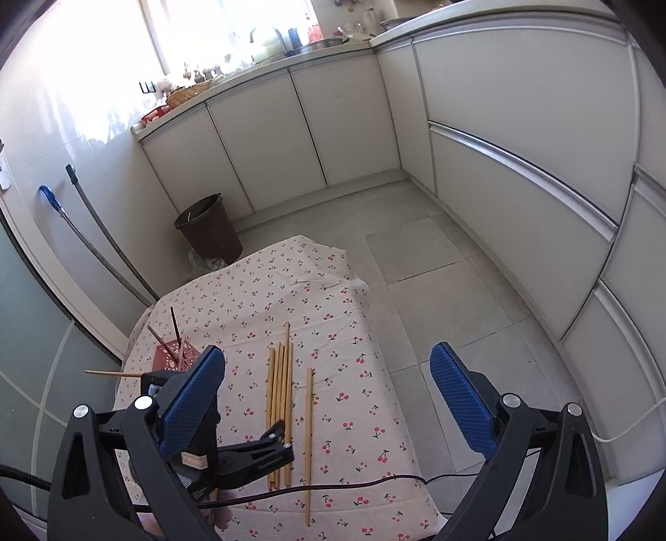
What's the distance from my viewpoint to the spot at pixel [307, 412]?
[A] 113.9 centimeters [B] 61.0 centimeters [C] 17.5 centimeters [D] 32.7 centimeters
[D] 32.7 centimeters
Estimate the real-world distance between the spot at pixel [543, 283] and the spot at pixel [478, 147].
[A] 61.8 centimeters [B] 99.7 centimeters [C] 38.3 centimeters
[C] 38.3 centimeters
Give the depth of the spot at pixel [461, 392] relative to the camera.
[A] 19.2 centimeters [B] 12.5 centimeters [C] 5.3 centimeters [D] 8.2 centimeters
[D] 8.2 centimeters
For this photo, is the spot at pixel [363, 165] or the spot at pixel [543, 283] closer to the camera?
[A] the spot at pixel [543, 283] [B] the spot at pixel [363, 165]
[A] the spot at pixel [543, 283]
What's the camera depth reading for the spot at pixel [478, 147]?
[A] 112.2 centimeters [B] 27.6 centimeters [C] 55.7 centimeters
[C] 55.7 centimeters
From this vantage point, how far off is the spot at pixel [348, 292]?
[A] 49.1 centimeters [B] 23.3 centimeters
[A] 49.1 centimeters
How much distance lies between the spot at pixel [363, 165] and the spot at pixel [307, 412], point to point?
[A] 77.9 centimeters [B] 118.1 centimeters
[B] 118.1 centimeters
